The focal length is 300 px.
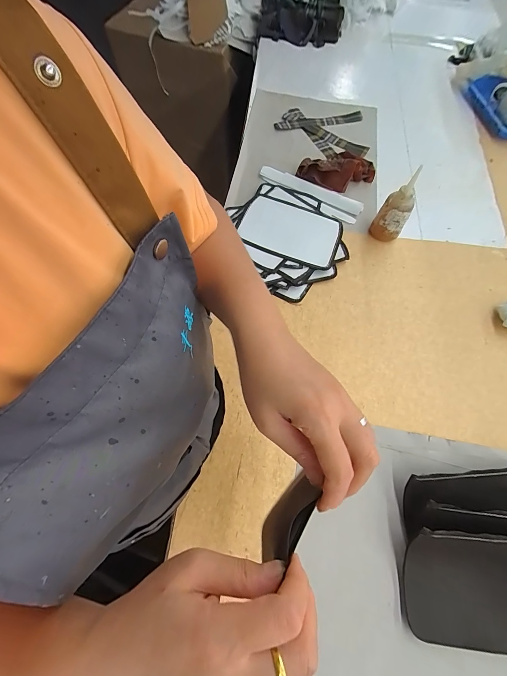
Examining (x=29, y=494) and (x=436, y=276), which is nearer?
(x=29, y=494)

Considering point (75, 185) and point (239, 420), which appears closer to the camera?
point (75, 185)

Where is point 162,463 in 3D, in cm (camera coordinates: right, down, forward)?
(-7.4, 10.2, 24.4)

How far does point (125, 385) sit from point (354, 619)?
486 mm

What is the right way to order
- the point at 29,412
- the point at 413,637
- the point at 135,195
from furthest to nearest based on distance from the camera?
the point at 413,637
the point at 135,195
the point at 29,412

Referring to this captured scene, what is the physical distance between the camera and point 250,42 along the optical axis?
99.1 centimetres

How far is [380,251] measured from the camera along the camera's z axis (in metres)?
0.66

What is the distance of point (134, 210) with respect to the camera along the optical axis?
0.614ft

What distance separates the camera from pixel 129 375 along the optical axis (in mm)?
190

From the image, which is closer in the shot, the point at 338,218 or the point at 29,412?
the point at 29,412

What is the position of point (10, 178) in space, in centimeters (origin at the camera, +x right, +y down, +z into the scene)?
(-11.0, -7.3, 13.6)

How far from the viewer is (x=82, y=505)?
0.18 metres

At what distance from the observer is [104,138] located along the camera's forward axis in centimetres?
15.9

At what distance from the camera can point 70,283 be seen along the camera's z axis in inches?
6.31

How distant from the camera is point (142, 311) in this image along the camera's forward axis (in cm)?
18.7

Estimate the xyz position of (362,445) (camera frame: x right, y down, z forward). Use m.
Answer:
(0.069, 0.068, 0.189)

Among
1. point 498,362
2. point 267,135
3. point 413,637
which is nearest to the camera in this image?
point 413,637

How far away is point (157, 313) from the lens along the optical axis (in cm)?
20.4

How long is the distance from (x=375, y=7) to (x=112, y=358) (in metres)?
1.45

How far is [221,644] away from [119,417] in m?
0.13

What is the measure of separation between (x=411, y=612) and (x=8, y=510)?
20.39 inches

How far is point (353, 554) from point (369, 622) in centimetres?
7.7

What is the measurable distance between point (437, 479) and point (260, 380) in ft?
1.34
